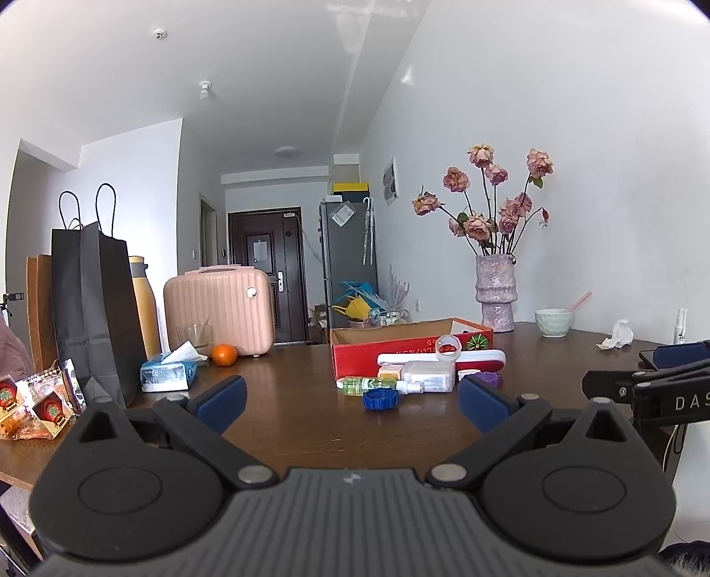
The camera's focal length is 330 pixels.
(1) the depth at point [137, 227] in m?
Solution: 2.65 m
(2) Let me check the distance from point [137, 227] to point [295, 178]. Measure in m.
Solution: 2.67 m
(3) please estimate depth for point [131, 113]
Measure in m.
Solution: 2.30 m
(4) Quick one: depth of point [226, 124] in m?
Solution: 3.02 m
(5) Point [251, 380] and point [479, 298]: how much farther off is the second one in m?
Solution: 0.34 m
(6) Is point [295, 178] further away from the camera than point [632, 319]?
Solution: Yes
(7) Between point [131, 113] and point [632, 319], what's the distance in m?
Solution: 3.78 m
